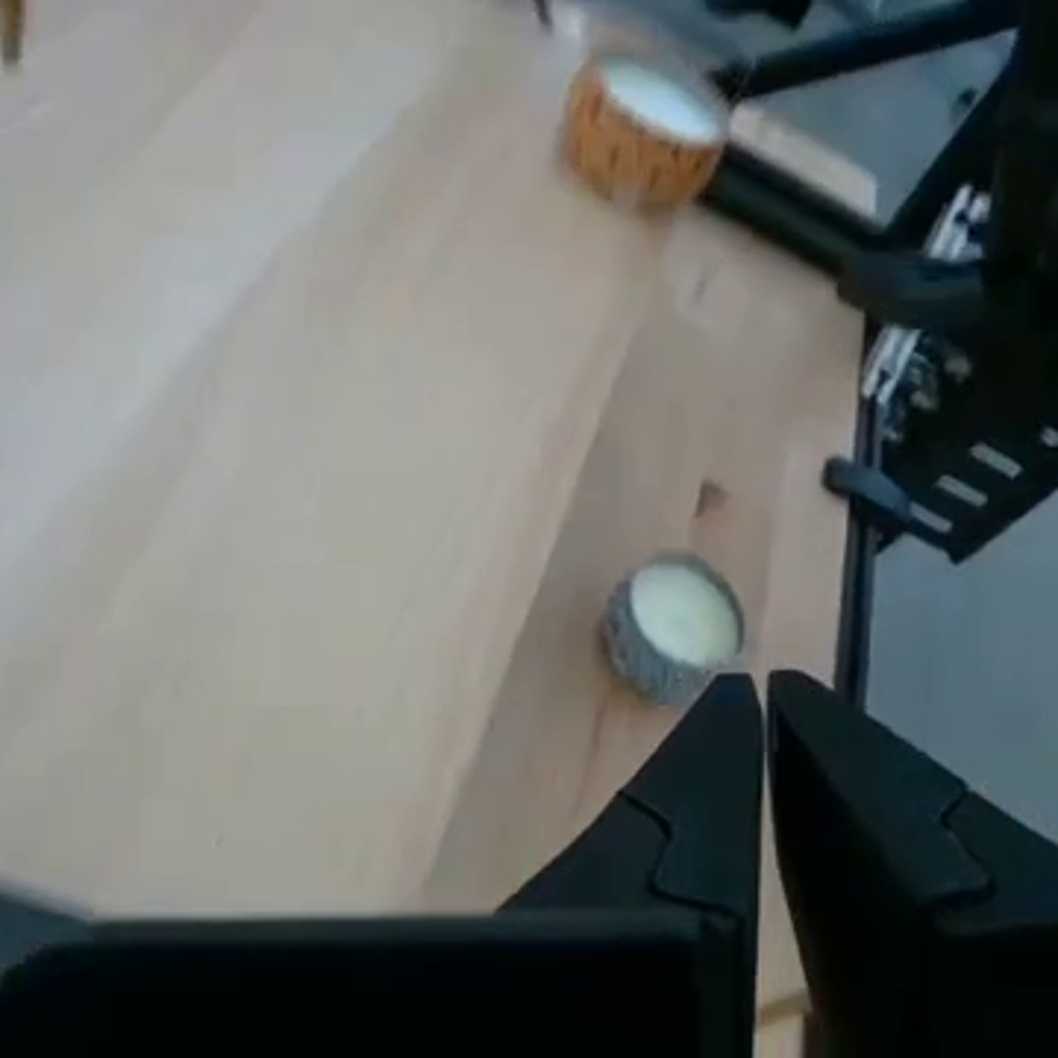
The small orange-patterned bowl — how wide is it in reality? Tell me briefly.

About 59 mm.

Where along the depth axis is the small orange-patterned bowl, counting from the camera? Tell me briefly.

349 mm, roughly.

